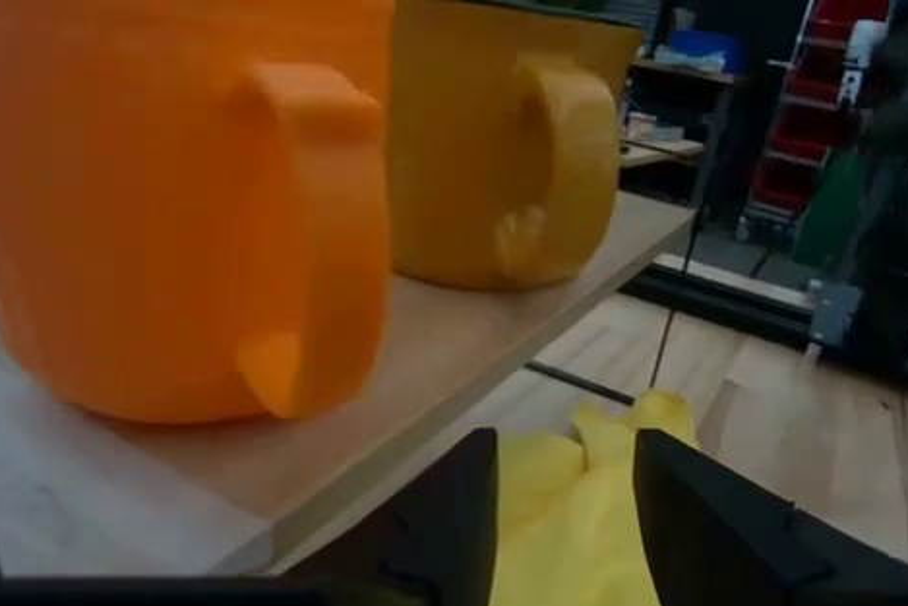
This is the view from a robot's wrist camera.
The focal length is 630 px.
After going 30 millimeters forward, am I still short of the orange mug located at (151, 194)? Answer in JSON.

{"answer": false}

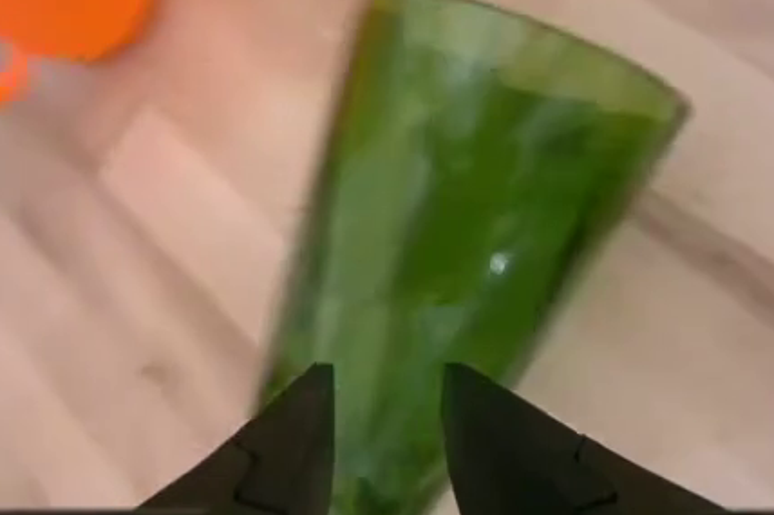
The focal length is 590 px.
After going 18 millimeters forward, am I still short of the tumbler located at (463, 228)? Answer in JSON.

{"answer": true}

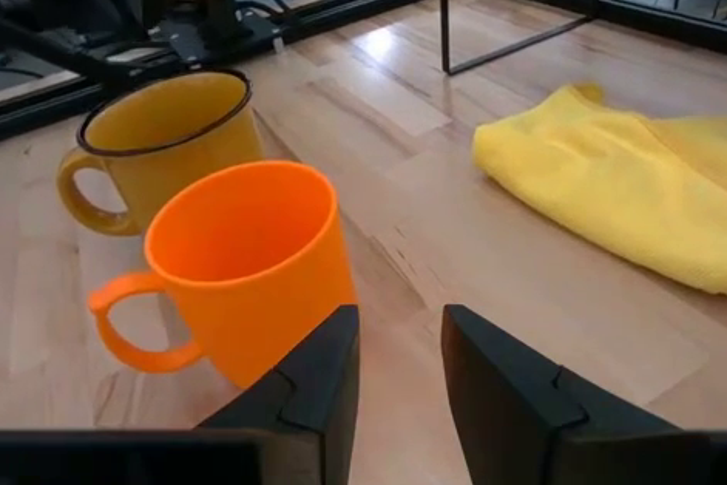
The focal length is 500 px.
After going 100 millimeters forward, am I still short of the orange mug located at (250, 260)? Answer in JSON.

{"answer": true}

